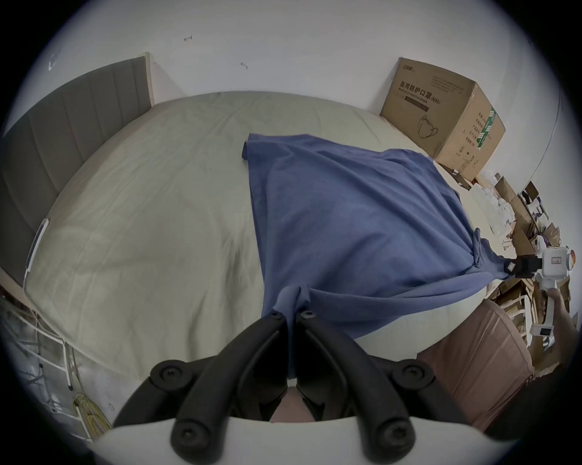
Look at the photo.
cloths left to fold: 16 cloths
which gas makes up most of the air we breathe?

nitrogen

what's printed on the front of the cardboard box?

it has dark printed characters and a simple line drawing of a face mask.

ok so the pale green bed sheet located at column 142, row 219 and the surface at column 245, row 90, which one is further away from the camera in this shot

The surface at column 245, row 90

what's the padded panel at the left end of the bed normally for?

it's a headboard, so it's for leaning against and keeping pillows in place.

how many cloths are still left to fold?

there are 16 cloths left to fold.

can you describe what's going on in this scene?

a gripper is pinching one edge of a blue cloth spread over a bed with a pale greenish cover, while another handheld device holds the cloth at the right. there's a padded headboard on the left, and a cardboard box sits at the far right corner of the bed. more clutter is piled up beyond the right side.

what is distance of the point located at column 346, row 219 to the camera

Roughly 22.4 centimetres

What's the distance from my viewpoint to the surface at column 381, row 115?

Roughly 92.1 centimetres

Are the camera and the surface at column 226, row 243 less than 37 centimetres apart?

Yep

